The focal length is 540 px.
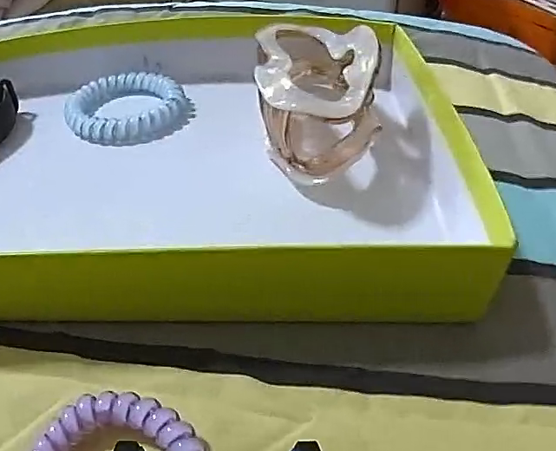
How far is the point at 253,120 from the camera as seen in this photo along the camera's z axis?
225mm

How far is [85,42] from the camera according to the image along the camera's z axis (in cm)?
23.6

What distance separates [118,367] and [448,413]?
0.09 meters

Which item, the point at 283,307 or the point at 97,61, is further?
the point at 97,61

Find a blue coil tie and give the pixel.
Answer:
(128, 107)

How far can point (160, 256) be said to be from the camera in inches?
4.93

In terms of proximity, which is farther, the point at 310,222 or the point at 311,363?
the point at 310,222

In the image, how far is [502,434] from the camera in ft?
0.41

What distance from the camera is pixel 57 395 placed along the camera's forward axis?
0.13 metres

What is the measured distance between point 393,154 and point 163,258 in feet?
0.39

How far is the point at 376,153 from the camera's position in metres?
0.21

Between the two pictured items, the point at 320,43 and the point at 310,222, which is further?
the point at 320,43

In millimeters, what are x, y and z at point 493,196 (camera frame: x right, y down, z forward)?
(62, -10, 146)

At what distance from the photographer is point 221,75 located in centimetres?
24.9

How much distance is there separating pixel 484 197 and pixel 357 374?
65mm

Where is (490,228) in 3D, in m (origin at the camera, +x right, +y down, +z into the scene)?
(0.062, -0.001, 0.147)

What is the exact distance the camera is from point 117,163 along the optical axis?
201mm

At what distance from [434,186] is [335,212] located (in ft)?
0.14

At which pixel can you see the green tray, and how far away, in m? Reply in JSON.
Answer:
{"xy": [112, 293], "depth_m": 0.136}
